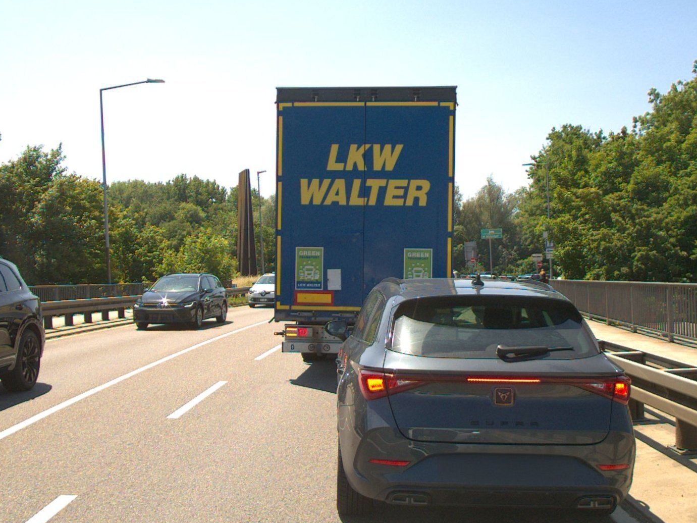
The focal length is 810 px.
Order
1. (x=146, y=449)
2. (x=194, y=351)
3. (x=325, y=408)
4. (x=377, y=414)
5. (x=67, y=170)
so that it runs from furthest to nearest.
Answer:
1. (x=67, y=170)
2. (x=194, y=351)
3. (x=325, y=408)
4. (x=146, y=449)
5. (x=377, y=414)

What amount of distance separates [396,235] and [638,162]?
143 ft

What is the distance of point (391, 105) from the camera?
11.6m

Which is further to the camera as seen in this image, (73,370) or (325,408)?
(73,370)

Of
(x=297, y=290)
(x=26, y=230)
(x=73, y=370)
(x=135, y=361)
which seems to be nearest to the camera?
(x=297, y=290)

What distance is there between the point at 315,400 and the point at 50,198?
2415 cm

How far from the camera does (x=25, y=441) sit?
23.6ft

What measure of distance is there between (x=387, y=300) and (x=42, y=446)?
353 centimetres

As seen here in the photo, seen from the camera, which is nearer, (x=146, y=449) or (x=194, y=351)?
(x=146, y=449)

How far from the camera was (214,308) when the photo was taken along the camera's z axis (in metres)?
23.6

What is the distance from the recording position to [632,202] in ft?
163

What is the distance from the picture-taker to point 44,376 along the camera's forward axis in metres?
10.8

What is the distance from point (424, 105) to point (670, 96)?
5849 centimetres

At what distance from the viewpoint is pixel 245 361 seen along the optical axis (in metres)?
14.0

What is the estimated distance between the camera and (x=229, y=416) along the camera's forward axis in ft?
28.3

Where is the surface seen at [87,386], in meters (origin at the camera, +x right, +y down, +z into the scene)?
(-3.46, 1.59, 10.69)

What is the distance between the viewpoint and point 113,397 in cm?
980

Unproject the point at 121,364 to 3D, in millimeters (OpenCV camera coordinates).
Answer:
(-3780, 1629, 13441)

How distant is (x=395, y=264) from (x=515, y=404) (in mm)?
7365

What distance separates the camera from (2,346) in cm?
956

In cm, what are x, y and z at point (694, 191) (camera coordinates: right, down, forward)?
(1855, -359, 4433)

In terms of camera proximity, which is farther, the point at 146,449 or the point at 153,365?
the point at 153,365

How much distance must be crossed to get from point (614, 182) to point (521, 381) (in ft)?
164
